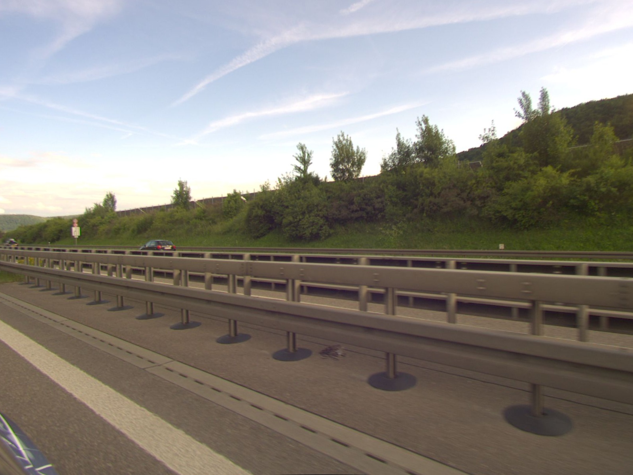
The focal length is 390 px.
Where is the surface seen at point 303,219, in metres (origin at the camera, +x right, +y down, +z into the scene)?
(-1.15, -1.54, 35.48)

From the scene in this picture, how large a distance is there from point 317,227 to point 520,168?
54.1 ft

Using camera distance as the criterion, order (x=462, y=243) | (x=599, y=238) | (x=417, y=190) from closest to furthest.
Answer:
(x=599, y=238) < (x=462, y=243) < (x=417, y=190)

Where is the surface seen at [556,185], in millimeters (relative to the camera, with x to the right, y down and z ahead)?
(13895, -2909, 22592)

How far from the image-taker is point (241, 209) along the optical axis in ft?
164

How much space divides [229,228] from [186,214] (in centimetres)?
1277

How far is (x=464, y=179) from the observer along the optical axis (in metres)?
27.8

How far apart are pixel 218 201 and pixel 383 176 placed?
91.7ft

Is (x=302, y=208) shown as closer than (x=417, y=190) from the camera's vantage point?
No

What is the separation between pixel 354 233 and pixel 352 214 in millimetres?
1547

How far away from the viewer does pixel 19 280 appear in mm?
14726

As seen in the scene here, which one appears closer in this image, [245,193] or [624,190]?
[624,190]

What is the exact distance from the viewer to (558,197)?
24478 millimetres

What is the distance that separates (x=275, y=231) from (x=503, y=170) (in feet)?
72.0

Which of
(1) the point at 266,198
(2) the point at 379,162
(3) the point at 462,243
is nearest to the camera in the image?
(3) the point at 462,243

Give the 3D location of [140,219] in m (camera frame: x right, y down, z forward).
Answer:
(-27.48, -2.80, 62.08)

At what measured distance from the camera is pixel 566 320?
401cm

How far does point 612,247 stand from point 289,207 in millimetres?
25309

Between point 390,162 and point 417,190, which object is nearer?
point 417,190

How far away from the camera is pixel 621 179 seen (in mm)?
21058

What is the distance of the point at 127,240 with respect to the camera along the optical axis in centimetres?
6482

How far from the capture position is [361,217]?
115 feet

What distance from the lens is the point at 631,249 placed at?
1938 cm
